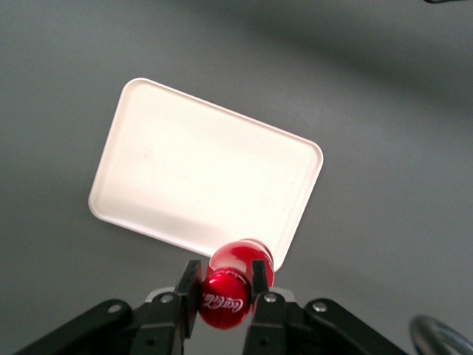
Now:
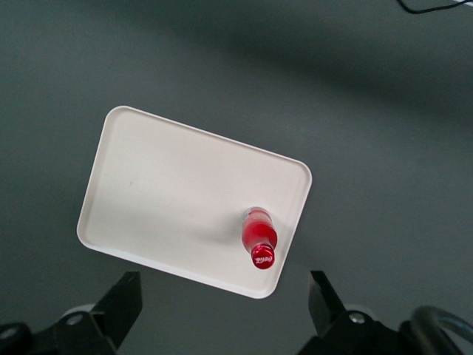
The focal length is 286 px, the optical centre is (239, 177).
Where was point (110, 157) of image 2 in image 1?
[126, 128]
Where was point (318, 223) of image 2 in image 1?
[326, 203]
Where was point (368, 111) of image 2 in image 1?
[380, 97]
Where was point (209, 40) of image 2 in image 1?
[230, 17]
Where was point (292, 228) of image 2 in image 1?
[300, 210]
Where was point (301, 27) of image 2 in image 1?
[321, 10]
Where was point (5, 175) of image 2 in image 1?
[18, 142]
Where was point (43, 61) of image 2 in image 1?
[61, 28]
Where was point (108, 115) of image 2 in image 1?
[125, 87]
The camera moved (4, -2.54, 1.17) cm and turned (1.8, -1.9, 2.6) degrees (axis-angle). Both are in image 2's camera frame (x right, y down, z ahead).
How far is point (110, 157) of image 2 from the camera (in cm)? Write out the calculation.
In image 1: (126, 128)
Lens distortion: small
Without the rotation = (126, 128) rotated by (-1.8, 1.9, -2.6) degrees = (135, 143)
Disparity in x = 135 − 110 = 25 px
Pixels from centre = 135 − 239 = -104 px
Depth = (focal length × move right − pixels from centre × move ahead) ÷ disparity = (286 × 4 − (-104) × 1.17) ÷ 25 = (1144 − (-121.68)) ÷ 25 = 1265.68 ÷ 25 = 50.6 cm
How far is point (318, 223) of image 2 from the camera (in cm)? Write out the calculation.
In image 1: (326, 203)
Lens distortion: small
Without the rotation = (326, 203) rotated by (-1.8, 1.9, -2.6) degrees = (338, 208)
Disparity in x = 338 − 318 = 20 px
Pixels from centre = 338 − 239 = 99 px
Depth = (focal length × move right − pixels from centre × move ahead) ÷ disparity = (286 × 4 − 99 × 1.17) ÷ 20 = (1144 − 115.83) ÷ 20 = 1028.17 ÷ 20 = 51.4 cm
